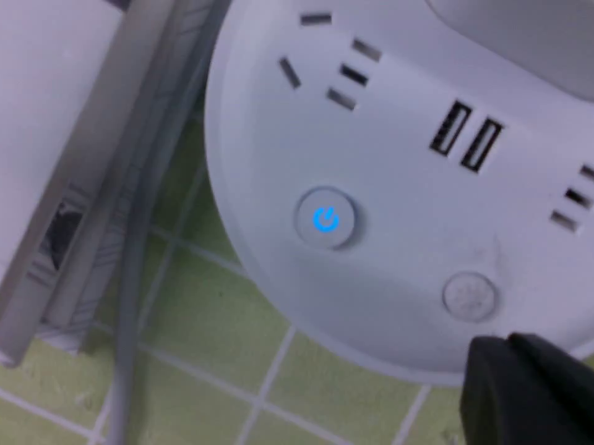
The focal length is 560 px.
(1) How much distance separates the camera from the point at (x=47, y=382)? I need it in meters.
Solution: 0.196
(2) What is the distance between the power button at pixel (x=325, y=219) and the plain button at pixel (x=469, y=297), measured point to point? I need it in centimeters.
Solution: 4.2
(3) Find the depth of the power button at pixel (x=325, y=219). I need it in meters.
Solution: 0.143
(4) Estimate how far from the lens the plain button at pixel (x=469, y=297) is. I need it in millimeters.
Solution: 144
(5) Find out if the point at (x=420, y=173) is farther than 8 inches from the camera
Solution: no
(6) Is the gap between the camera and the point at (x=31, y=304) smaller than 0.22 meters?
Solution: yes
